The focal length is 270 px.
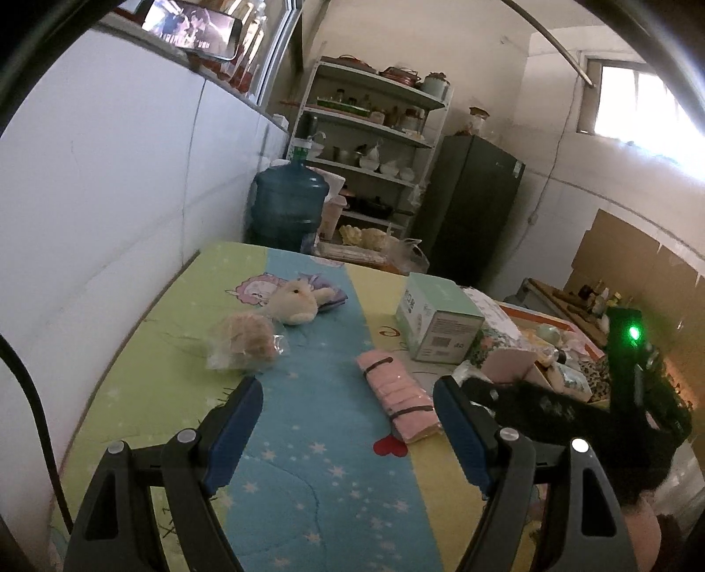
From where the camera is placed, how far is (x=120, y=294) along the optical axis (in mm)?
183

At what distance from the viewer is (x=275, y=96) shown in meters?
1.406

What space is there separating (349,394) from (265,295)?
0.161 metres

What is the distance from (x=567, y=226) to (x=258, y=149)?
1981 millimetres

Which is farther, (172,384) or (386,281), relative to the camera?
(386,281)

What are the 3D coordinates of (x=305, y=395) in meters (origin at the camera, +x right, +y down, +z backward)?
(-0.036, 0.070, -0.206)

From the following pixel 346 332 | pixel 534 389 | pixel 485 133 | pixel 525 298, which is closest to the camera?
pixel 534 389

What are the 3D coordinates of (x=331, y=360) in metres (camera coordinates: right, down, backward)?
(-0.017, 0.049, -0.249)

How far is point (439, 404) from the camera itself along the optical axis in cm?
10.7

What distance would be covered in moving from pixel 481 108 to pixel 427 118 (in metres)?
0.614

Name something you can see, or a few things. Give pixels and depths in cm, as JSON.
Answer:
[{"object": "pink roll", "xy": [398, 402], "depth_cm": 20.5}, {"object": "bagged plush toy", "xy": [245, 340], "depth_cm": 19.4}, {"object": "white plush toy", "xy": [292, 303], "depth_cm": 26.2}, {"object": "desk", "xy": [308, 439], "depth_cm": 17.3}]

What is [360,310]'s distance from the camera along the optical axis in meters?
0.339

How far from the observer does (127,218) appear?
17.2 centimetres

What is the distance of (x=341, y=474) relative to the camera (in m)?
0.156

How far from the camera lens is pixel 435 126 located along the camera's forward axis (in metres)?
1.753

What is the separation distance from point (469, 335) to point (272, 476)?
0.752ft

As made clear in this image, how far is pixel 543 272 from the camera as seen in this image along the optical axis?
163.6 centimetres

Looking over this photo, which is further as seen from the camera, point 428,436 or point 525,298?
point 525,298
